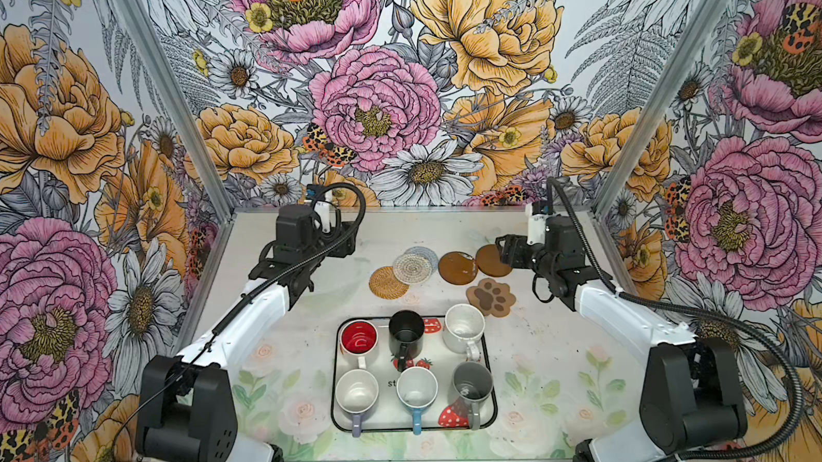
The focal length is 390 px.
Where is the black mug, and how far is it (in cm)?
(406, 328), 92.1 cm
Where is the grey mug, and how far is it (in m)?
(473, 382), 0.849 m
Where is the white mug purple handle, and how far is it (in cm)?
(358, 391), 85.4 cm
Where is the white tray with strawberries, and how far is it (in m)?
(382, 390), 0.877 m
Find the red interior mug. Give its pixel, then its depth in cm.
(359, 337), 93.1 cm
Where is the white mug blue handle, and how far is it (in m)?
(418, 391), 0.859 m
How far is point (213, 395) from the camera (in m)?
0.430
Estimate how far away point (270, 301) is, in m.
0.573
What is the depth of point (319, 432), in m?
0.820
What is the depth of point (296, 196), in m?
1.261
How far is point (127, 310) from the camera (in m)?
0.823
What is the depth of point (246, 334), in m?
0.509
